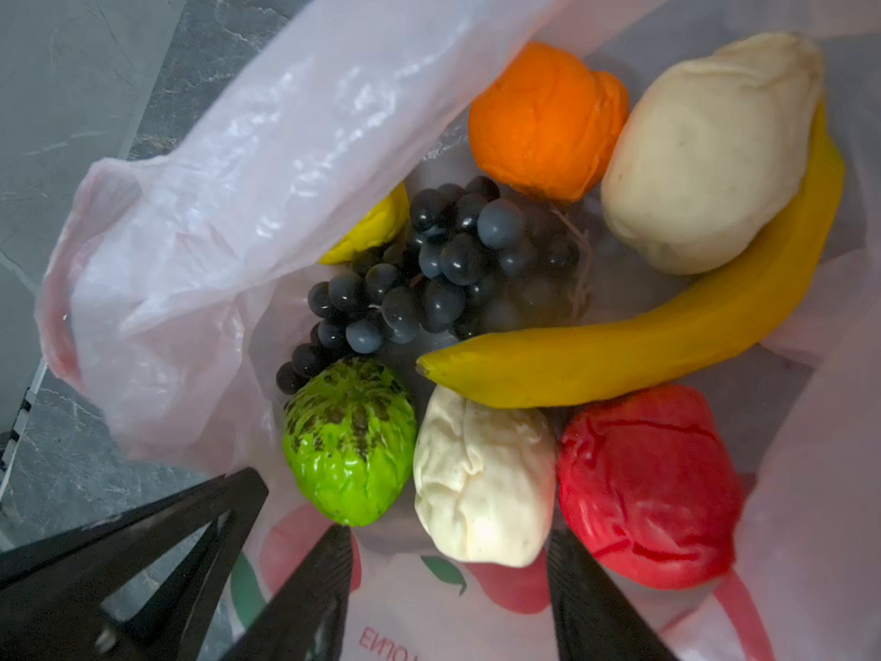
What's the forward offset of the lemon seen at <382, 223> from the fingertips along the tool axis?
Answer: 0.122 m or so.
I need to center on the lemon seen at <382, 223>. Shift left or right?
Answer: Left!
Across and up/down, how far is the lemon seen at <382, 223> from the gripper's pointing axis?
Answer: It's 0.030 m to the left and 0.050 m up.
